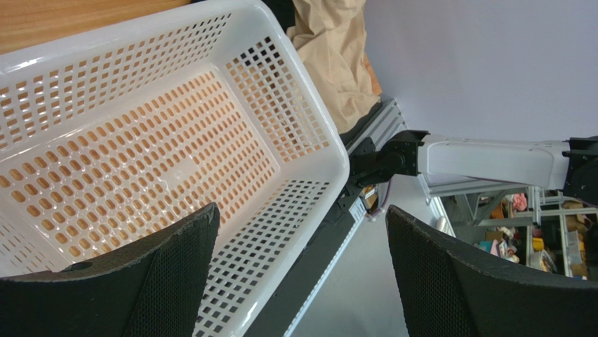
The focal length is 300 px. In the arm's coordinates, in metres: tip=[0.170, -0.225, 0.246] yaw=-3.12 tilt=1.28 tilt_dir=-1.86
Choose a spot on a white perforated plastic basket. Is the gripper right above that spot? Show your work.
White perforated plastic basket: pixel (165, 119)
Where the gripper would land: (139, 231)
Gap right in the picture ≈ 0.009 m
Gap up in the picture ≈ 0.129 m
Picture right, in the arm's axes = (cos(yaw), sin(yaw)) = (cos(-3.12), sin(-3.12)) = (-1.000, -0.022)
Picture up, in the arm's axes = (-sin(yaw), cos(yaw)) = (0.022, -1.000)
Move = gap right · picture right + gap up · picture up = 0.009 · (-1.000, -0.022) + 0.129 · (0.022, -1.000) = (-0.006, -0.129) m
Target = tip + move = (0.170, -0.225) + (-0.006, -0.129) = (0.164, -0.354) m
Distance to move = √((-0.006)² + (-0.129)²) = 0.129 m
Lined up (within 0.02 m)? 0.129 ≥ 0.02, so no
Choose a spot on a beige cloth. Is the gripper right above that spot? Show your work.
Beige cloth: pixel (326, 35)
Where the gripper would land: (139, 231)
Gap right in the picture ≈ 0.227 m
Gap up in the picture ≈ 0.338 m
Picture right, in the arm's axes = (cos(yaw), sin(yaw)) = (cos(-3.12), sin(-3.12)) = (-1.000, -0.022)
Picture up, in the arm's axes = (-sin(yaw), cos(yaw)) = (0.022, -1.000)
Move = gap right · picture right + gap up · picture up = 0.227 · (-1.000, -0.022) + 0.338 · (0.022, -1.000) = (-0.220, -0.343) m
Target = tip + move = (0.170, -0.225) + (-0.220, -0.343) = (-0.050, -0.568) m
Distance to move = √((-0.220)² + (-0.343)²) = 0.407 m
Lined up (within 0.02 m)? 0.407 ≥ 0.02, so no
